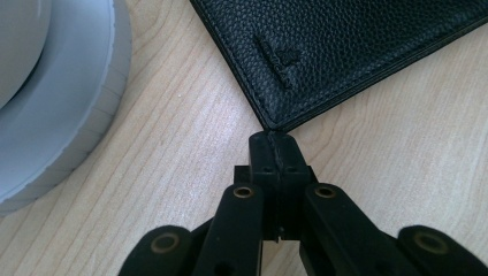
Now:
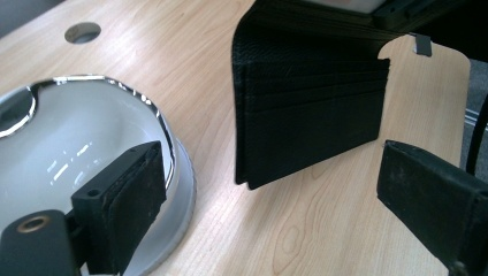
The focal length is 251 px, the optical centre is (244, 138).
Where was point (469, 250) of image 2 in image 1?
on the gripper
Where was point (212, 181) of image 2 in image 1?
[161, 20]
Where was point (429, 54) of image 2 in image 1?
out of view
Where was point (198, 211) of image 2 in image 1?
[137, 75]
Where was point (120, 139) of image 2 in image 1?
out of view
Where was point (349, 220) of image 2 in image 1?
[428, 79]
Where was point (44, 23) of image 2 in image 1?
out of view
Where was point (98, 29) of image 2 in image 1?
out of view
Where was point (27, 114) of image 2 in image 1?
out of view
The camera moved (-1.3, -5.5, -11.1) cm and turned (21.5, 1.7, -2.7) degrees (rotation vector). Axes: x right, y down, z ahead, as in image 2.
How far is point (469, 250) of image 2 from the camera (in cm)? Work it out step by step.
In image 1: it moves with the camera, so can't triangulate
Depth by eye ≈ 6.4 cm
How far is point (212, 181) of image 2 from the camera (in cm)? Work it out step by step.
In image 1: (161, 20)
Lens distortion: small
With the camera's turn undone = (161, 20) rotated by (-21.5, -1.7, 2.7) degrees = (164, 118)
Shift in y = 118 − 181 = -63 px
Pixels from centre = 118 − 138 = -20 px
Depth = (focal length × move down − pixels from centre × move ahead) / shift = (251 × (-5.5) − (-20) × (-11.1)) / (-63) = (-1380.5 − 222) / (-63) = -1602.5 / (-63) = 25.4 cm
